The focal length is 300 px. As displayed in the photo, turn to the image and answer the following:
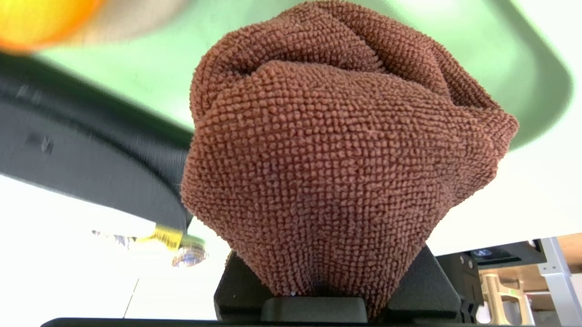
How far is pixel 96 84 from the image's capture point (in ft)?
0.49

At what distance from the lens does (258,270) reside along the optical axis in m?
0.07

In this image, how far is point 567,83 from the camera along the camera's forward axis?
4.19 inches

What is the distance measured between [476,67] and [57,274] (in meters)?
0.80

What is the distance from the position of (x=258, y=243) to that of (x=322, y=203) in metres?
0.02

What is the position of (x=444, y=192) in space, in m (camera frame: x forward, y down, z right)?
(0.063, 0.006, 0.032)

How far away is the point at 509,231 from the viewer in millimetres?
213

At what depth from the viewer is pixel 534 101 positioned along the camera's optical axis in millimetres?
115

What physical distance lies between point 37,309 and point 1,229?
0.588 feet

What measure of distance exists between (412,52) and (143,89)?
0.426ft

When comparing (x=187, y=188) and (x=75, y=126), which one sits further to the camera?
(x=75, y=126)

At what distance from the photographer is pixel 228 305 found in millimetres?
68

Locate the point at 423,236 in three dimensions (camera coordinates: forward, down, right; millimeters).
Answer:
(65, 16, 29)

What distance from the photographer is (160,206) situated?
0.17 meters

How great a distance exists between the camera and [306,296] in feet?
0.23

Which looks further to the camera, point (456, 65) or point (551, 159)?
point (551, 159)

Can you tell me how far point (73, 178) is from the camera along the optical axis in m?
0.15

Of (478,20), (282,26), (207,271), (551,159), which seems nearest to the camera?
(282,26)

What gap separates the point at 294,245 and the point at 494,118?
0.06 metres

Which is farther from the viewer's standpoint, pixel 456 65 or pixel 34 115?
pixel 34 115

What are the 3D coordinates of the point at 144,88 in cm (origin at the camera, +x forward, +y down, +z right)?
(14.5, -3.8, -7.3)

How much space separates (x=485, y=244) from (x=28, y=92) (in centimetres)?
30.8

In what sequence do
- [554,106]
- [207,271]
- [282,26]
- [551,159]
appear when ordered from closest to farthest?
[282,26] < [554,106] < [551,159] < [207,271]
